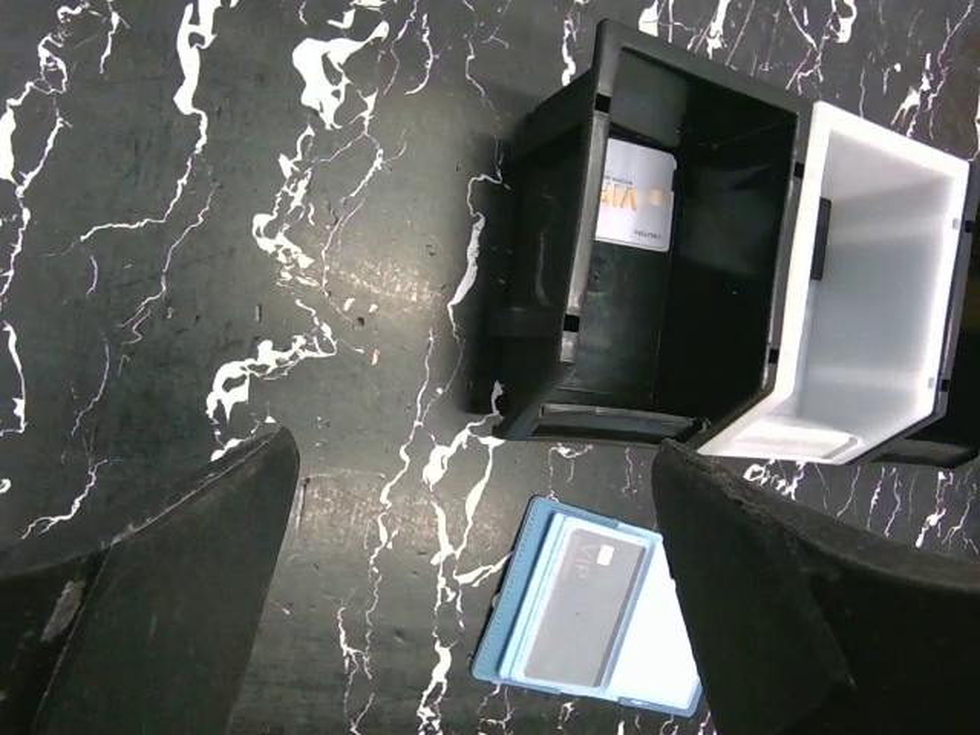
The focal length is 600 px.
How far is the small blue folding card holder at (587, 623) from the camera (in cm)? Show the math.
Actual size: about 10.1 cm
Edge pixels: (583, 695), (614, 520)
Apparent size = sqrt((614 - 583)^2 + (695 - 520)^2) = 178 px
Depth = focal length * actual size / apparent size = 600 * 10.1 / 178 = 34.0 cm
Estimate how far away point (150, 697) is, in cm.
8.4
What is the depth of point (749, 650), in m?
0.10
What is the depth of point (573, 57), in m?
0.32
